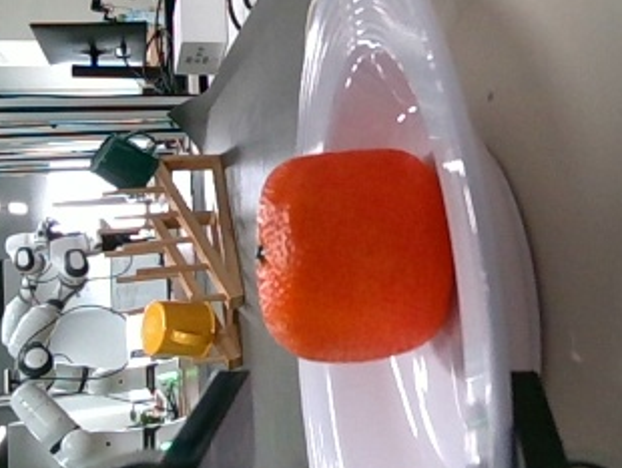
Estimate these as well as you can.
the orange at (358, 258) camera distance: 9 in
the point at (440, 167) distance to camera: 6 in
farthest of the point at (472, 310) and the point at (584, 444): The point at (584, 444)
depth at the point at (332, 199): 9 in
farther item, the point at (486, 284) vs the point at (450, 402): The point at (450, 402)
depth to the point at (466, 63): 9 in
spatial distance the orange at (358, 258) to the point at (486, 284): 3 in
